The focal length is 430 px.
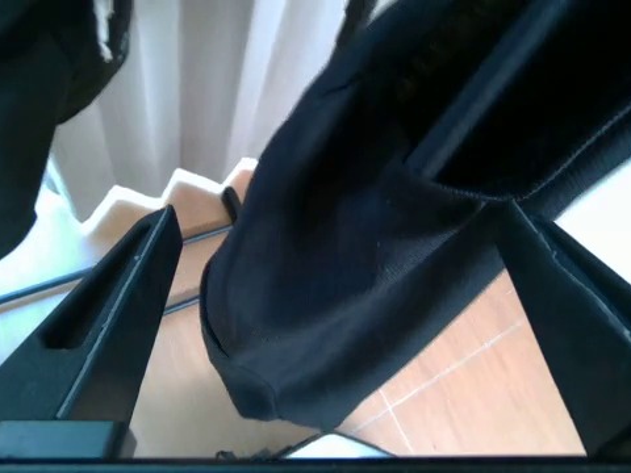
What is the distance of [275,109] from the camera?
1096 mm

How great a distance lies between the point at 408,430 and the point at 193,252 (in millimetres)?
756

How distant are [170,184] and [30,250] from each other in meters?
0.394

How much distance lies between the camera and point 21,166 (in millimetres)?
380

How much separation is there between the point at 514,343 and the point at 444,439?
0.402 metres

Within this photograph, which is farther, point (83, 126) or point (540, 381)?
point (540, 381)

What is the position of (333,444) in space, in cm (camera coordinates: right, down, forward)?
(3.6, 43.0, 87.1)

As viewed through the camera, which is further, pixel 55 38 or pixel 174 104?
pixel 174 104

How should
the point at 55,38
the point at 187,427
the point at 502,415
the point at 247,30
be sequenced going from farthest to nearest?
the point at 502,415, the point at 187,427, the point at 247,30, the point at 55,38

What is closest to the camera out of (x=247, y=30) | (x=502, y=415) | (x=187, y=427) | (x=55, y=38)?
(x=55, y=38)

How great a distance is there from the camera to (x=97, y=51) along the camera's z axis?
398 millimetres

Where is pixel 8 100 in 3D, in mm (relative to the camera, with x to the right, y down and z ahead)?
(-238, -106, 321)

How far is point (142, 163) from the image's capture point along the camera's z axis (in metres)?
1.042

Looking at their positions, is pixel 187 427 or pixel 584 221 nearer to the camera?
pixel 187 427

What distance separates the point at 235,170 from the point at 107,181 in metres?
0.363

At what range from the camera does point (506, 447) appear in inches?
46.85

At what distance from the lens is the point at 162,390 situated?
3.285 feet

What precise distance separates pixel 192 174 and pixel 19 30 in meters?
0.950

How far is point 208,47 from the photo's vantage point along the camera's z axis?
2.597ft

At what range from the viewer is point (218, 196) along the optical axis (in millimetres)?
1277

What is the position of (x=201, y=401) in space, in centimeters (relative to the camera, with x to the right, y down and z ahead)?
(-27.6, 39.9, 101.6)

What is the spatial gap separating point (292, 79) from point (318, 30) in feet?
0.492

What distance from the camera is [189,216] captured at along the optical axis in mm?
1221
